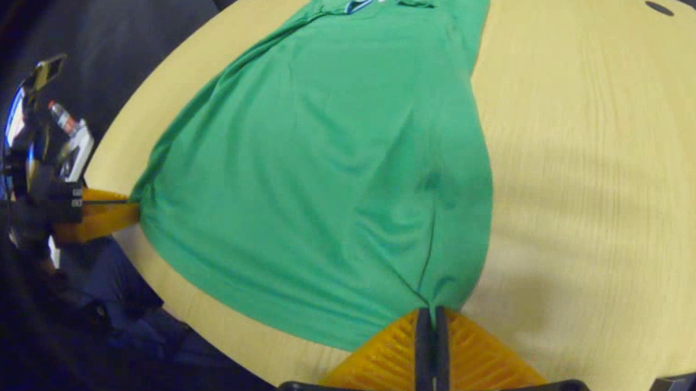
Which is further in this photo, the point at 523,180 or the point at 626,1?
the point at 626,1

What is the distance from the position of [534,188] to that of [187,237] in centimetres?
26.3

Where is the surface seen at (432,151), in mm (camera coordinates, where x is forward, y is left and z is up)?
(177, -52, 32)

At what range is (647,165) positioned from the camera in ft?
0.378

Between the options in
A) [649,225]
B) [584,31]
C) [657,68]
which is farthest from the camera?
[584,31]

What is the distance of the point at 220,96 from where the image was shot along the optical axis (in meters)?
0.298

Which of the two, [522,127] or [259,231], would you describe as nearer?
[522,127]

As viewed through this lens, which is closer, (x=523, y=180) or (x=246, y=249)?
(x=523, y=180)

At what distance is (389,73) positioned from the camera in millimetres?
227

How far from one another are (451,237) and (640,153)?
0.150 metres

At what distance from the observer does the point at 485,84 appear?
19.0 centimetres

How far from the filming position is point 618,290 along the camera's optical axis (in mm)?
99

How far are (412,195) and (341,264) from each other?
6.2 centimetres

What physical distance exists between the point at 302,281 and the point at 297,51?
272 millimetres

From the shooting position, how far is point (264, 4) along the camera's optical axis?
473 mm

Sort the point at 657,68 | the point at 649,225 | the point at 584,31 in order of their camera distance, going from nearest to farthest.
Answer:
1. the point at 649,225
2. the point at 657,68
3. the point at 584,31

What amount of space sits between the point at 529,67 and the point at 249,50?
31.8 centimetres

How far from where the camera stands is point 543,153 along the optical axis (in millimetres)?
151

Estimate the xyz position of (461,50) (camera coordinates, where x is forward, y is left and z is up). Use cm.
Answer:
(21.1, -8.9, 14.2)

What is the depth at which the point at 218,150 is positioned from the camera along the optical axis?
10.16 inches

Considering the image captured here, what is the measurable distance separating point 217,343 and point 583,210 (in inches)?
10.39

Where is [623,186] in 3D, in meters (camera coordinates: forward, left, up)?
(0.120, -0.163, 0.005)

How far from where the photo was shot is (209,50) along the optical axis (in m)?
0.430
